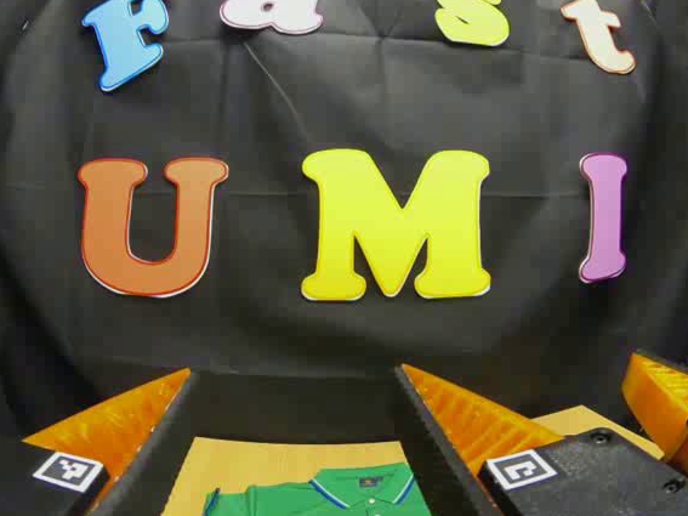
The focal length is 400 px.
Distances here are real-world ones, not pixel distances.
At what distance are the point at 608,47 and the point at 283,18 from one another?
805 millimetres

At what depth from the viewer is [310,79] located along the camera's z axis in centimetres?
66.3

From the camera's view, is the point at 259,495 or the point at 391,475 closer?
the point at 259,495

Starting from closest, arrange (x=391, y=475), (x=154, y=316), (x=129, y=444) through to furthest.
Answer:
(x=129, y=444)
(x=391, y=475)
(x=154, y=316)

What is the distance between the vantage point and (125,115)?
632 mm

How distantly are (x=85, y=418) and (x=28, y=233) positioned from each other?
0.73 m

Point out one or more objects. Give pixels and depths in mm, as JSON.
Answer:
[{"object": "black cloth wall", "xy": [333, 111], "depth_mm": 664}]

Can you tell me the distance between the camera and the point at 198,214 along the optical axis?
0.64m

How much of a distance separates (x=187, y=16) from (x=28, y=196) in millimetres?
558

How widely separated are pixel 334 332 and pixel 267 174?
0.33 metres

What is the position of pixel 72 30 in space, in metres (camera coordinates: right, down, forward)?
(-0.640, -0.600, 0.599)

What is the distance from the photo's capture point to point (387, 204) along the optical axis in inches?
25.74

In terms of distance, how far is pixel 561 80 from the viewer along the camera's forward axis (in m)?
0.66

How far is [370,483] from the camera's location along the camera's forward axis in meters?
0.52

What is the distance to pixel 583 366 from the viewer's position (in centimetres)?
71.2

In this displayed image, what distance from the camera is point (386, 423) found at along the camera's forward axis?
67.1 cm

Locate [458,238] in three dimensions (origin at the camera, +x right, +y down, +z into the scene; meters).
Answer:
(0.201, -0.035, 0.662)

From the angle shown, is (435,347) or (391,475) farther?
(435,347)
